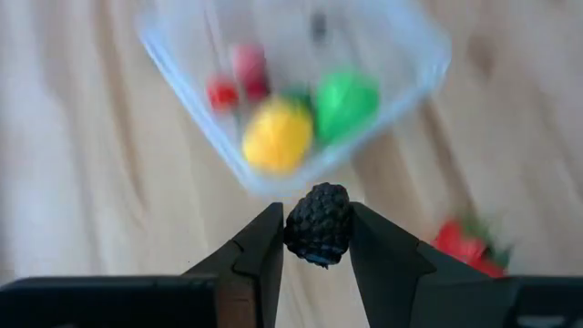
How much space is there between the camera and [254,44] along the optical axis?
11.30 inches

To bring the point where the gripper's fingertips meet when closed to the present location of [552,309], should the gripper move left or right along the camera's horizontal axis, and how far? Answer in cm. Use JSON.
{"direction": "right", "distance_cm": 2.2}

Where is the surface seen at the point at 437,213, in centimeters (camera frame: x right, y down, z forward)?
(12.1, 3.9, 24.8)

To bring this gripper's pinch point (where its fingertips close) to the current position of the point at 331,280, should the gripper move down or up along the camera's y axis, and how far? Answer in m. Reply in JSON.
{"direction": "down", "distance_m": 0.072}

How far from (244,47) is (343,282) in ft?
0.762

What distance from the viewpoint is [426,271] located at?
2.36 inches

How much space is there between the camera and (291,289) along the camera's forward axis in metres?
0.235

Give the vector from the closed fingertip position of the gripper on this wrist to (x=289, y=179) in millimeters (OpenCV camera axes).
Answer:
(-14, -9, 146)

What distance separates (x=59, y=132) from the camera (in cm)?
26.7

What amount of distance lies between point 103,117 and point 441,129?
309mm

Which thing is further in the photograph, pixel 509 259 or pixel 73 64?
pixel 73 64

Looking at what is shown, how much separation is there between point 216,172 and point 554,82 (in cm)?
32.4

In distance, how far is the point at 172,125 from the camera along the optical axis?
0.879 ft

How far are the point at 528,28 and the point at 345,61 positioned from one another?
7.33 inches

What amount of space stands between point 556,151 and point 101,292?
342 mm

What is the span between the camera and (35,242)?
0.801 feet

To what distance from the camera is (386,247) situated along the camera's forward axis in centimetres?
7.2

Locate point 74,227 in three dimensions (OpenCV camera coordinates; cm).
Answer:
(-18.6, 5.1, 24.7)

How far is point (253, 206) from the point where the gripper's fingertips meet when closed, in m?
0.149

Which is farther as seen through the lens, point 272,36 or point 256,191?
point 272,36

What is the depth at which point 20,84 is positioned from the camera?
278mm

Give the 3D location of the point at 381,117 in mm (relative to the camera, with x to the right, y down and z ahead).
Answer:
(79, -45, 267)

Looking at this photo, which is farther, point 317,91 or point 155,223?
point 317,91

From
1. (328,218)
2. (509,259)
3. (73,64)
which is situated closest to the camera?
(328,218)

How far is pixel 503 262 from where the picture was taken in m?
0.222

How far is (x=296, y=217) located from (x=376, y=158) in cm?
17.6

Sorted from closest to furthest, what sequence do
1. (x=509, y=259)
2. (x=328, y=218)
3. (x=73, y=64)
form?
(x=328, y=218)
(x=509, y=259)
(x=73, y=64)
